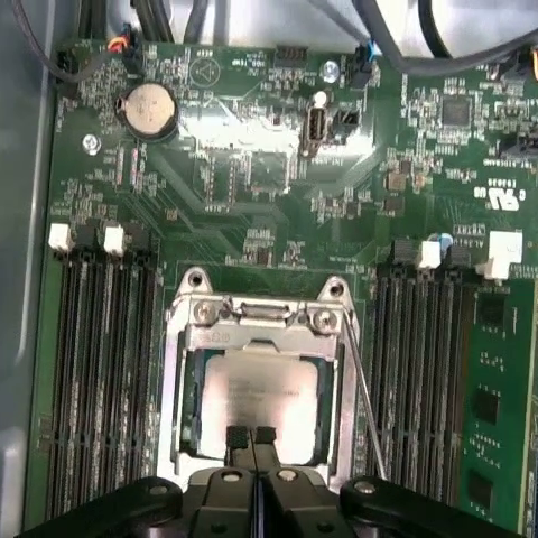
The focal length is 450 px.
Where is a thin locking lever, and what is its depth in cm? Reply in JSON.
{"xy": [365, 392], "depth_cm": 17.3}
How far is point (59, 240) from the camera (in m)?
0.16
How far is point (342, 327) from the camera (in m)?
0.17
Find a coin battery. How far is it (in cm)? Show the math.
Pixel: (146, 110)
Endpoints: (137, 85), (160, 139)
Size in pixels = √((160 - 137)² + (139 - 85)²) = 59 px
Real size ≈ 2.3 cm
Depth = focal length · real size / size in pixels = 450 · 2.3 / 59 = 17.5 cm
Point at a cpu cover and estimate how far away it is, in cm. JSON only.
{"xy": [257, 319], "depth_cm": 17.1}
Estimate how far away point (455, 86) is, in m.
0.18
